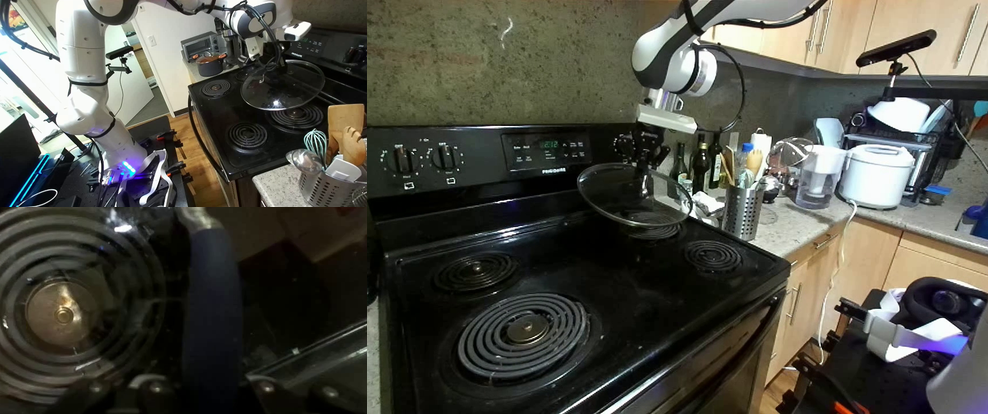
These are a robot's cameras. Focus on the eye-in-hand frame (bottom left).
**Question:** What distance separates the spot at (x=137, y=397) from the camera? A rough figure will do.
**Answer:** 12 centimeters.

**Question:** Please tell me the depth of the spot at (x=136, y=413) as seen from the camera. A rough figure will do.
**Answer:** 12 centimeters.

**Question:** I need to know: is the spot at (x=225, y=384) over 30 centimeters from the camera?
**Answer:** Nope.

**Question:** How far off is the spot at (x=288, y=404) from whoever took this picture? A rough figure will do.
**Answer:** 12 centimeters.

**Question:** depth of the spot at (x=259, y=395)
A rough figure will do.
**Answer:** 13 centimeters.

